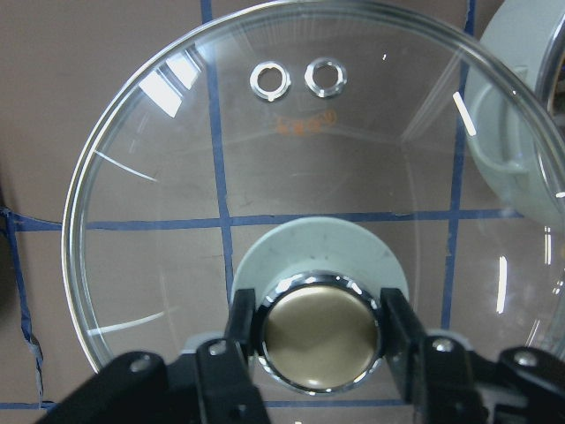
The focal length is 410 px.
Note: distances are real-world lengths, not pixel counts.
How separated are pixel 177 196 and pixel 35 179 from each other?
0.483ft

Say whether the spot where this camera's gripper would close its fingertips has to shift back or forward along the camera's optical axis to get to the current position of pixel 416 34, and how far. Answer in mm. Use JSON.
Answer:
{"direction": "forward", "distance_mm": 24}

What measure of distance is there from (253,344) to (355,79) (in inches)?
11.96

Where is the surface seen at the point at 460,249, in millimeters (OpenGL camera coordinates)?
(180, -41, -436)

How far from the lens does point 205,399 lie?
84mm

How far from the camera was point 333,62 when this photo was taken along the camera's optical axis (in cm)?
37.6

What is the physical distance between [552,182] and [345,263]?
119mm

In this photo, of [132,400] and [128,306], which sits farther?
[128,306]

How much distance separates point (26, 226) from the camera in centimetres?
43.9

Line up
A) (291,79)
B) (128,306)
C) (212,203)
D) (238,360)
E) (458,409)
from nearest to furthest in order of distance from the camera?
(458,409)
(238,360)
(291,79)
(212,203)
(128,306)

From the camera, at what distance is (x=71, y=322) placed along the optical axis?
0.472 meters

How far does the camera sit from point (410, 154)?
407 mm

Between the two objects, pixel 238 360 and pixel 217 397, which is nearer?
pixel 217 397

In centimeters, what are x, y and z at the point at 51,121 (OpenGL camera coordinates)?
(-23.5, 8.8, -40.6)

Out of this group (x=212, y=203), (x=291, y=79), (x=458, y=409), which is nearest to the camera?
(x=458, y=409)

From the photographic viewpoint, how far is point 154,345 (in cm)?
46.8

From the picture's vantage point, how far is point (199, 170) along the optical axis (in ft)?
1.367

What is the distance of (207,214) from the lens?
430mm

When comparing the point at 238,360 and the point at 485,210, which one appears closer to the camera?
the point at 238,360

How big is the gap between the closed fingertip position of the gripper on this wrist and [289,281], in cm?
2.7

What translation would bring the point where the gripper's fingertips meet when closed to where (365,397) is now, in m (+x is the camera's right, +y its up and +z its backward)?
(0.080, -0.185, -0.334)

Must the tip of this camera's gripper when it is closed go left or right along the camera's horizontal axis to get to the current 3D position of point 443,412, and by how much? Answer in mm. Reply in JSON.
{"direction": "right", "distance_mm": 18}

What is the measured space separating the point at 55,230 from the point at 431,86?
40.9 centimetres

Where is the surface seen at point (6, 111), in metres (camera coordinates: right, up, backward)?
(-0.279, 0.097, -0.405)

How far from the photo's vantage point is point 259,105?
384 mm

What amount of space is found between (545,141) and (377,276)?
10.7 centimetres

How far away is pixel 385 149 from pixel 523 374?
1.073 ft
